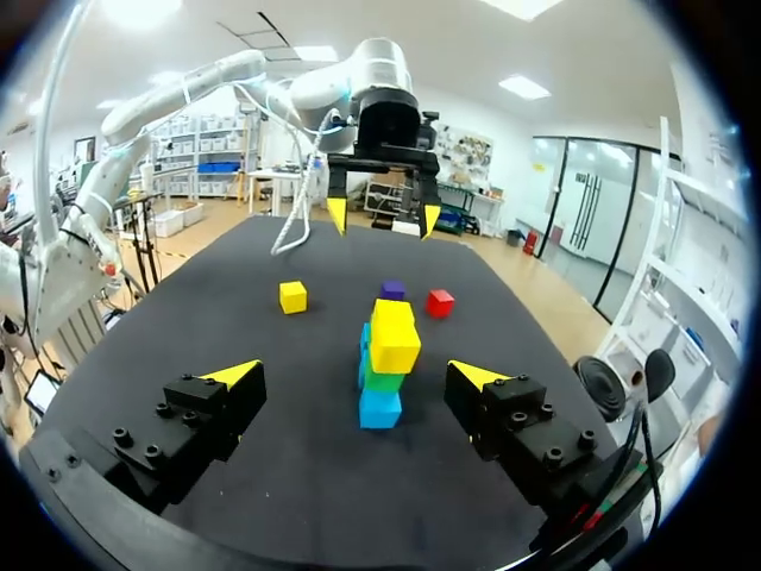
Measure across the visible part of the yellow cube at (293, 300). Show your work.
Real size: about 4.1 cm
Opposite edges: (293, 282), (293, 313)
Apparent size = 313 - 282 = 31 px
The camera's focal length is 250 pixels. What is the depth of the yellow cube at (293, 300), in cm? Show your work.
Distance = focal length * real size / apparent size = 250 * 4.1 / 31 = 33.1 cm
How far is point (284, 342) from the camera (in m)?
0.28
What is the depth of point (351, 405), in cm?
21.4
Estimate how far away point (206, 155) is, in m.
3.73
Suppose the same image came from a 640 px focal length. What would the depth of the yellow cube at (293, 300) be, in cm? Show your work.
Distance = focal length * real size / apparent size = 640 * 4.1 / 31 = 84.6 cm
